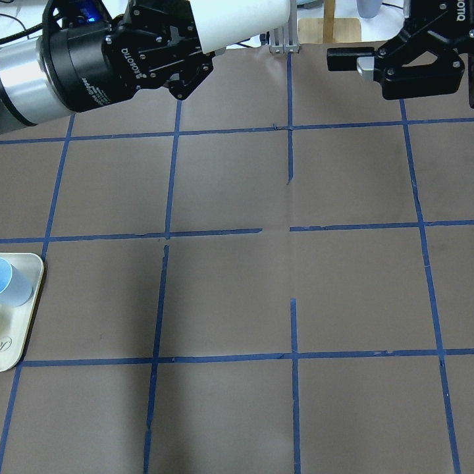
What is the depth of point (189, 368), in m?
0.784
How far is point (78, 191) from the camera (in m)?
0.944
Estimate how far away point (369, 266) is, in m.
0.841
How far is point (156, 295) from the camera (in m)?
0.841
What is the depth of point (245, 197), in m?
0.913
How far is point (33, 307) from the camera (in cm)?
84.0
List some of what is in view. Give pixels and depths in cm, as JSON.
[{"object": "blue-grey cup on desk", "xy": [368, 8], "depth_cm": 119.0}, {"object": "wooden mug tree stand", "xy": [330, 29], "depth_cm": 116.9}]
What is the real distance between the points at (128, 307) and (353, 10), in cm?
93.6
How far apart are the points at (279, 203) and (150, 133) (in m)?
0.332
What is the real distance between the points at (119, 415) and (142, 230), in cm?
33.9
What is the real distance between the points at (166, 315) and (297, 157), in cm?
40.6
